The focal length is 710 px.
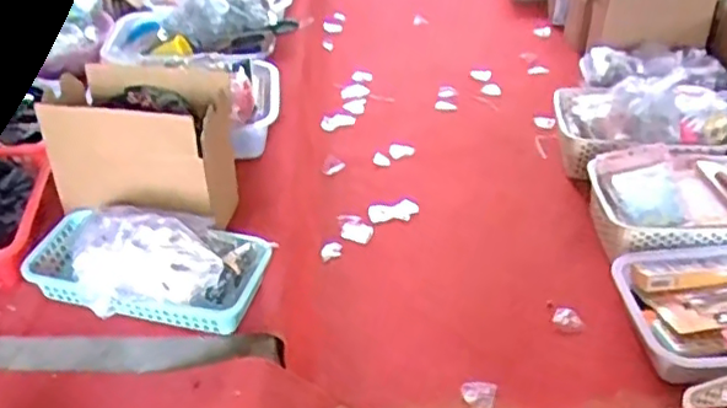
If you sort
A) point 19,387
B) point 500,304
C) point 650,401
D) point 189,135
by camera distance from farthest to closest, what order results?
point 500,304
point 650,401
point 189,135
point 19,387

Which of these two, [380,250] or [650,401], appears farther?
[380,250]

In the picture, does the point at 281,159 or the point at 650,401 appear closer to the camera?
the point at 650,401

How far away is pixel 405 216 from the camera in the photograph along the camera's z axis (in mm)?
1241

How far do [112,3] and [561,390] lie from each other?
3.787 ft

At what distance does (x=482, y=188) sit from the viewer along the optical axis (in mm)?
1248

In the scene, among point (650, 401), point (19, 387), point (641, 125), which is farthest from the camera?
point (641, 125)

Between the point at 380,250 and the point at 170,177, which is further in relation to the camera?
the point at 380,250

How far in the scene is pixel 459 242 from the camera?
114.9cm

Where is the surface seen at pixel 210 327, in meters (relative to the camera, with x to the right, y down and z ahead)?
(-0.171, 0.138, 0.794)

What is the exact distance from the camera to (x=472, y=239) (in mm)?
1150

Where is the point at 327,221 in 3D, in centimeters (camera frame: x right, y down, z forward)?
(-6.2, 3.0, 121.2)

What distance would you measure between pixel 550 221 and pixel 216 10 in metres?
0.692

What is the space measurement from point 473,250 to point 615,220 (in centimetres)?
22.0

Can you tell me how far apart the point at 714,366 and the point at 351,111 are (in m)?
0.910

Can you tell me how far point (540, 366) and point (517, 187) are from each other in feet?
1.157

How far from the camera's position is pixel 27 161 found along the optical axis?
97.8 centimetres

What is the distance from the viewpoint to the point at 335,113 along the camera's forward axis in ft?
5.042

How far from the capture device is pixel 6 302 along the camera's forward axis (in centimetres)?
85.4

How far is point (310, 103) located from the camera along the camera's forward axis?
1.482 metres

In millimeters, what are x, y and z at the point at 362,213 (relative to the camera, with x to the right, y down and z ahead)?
(-1, 17, 1274)

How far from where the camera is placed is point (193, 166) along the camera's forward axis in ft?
2.767

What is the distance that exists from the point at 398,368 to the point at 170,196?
37.1 centimetres
